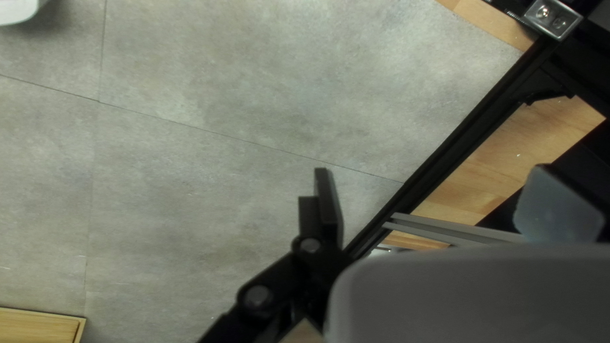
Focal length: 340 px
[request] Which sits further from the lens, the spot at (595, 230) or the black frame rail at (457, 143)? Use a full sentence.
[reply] Between the spot at (595, 230) and the black frame rail at (457, 143), the one that lies farther from the camera is the black frame rail at (457, 143).
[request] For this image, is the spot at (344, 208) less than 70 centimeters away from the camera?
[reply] Yes.
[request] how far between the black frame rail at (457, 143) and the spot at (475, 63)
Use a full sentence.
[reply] As the crow flies, the black frame rail at (457, 143) to the spot at (475, 63) is 7.8 centimeters.
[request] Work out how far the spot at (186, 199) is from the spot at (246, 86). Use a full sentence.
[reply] The distance from the spot at (186, 199) to the spot at (246, 86) is 14.7 centimeters.
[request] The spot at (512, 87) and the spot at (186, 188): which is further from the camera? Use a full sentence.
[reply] Ranking the spot at (512, 87) and the spot at (186, 188) by depth, the farther comes out as the spot at (186, 188).
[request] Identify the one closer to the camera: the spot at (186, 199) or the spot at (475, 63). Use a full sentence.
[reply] From the camera's viewpoint, the closer of the spot at (186, 199) and the spot at (475, 63) is the spot at (475, 63).
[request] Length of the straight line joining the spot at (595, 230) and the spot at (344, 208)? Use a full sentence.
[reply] The segment joining the spot at (595, 230) and the spot at (344, 208) has a length of 28.5 centimeters.
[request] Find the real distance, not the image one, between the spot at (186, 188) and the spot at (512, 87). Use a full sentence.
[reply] A straight line from the spot at (186, 188) to the spot at (512, 87) would be 30.6 centimeters long.
